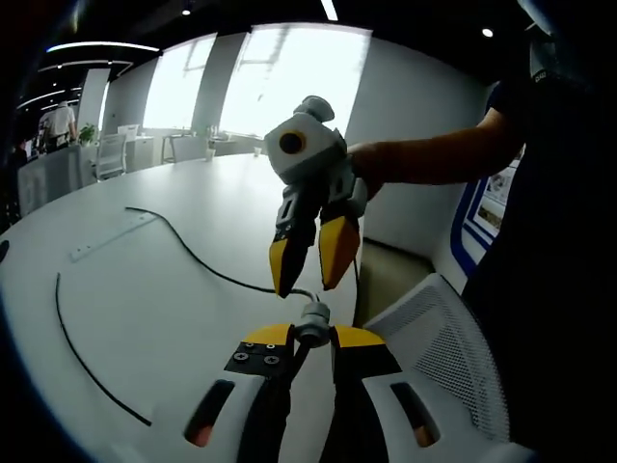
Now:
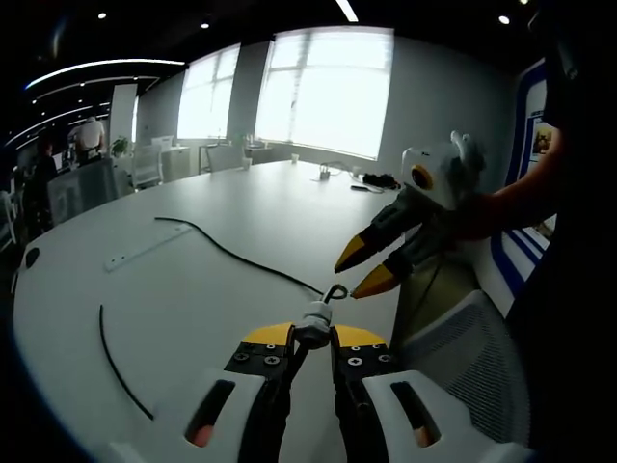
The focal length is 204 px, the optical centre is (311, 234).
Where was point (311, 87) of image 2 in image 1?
[280, 81]
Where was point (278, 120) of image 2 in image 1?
[243, 112]
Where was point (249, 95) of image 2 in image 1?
[217, 86]
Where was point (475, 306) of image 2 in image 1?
[433, 287]
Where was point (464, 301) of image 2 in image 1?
[422, 283]
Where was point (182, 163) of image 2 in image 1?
[146, 153]
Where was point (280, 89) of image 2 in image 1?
[249, 81]
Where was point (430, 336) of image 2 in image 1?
[391, 318]
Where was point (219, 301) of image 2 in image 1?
[182, 288]
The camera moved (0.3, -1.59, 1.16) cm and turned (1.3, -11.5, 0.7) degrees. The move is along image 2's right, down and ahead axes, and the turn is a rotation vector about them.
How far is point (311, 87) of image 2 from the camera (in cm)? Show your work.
In image 1: (280, 81)
Lens distortion: too large to triangulate
Depth by eye ≈ 231.7 cm
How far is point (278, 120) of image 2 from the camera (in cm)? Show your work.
In image 1: (243, 112)
Lens distortion: too large to triangulate
Depth by eye ≈ 273.9 cm
